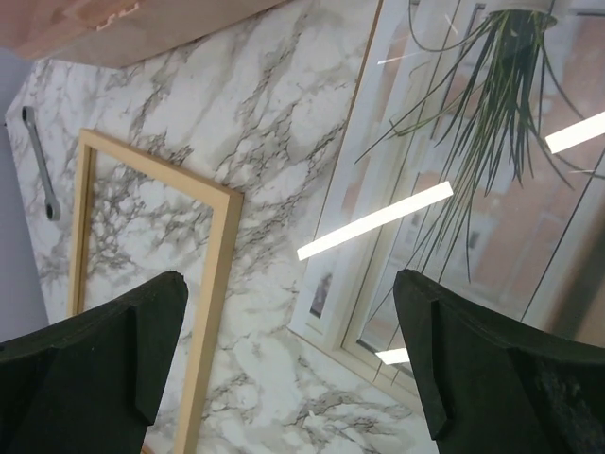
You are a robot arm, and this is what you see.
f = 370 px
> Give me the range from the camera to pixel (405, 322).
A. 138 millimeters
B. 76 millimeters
A. 138 millimeters
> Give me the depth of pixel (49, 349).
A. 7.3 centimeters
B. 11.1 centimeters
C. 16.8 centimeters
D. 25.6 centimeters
A. 7.3 centimeters
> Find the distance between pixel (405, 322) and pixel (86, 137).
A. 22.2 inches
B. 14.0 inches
A. 22.2 inches
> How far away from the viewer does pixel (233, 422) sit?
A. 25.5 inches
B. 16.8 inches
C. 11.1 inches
B. 16.8 inches
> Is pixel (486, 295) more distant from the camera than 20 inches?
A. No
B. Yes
A. No
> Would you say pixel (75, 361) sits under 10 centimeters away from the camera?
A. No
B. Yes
B. Yes
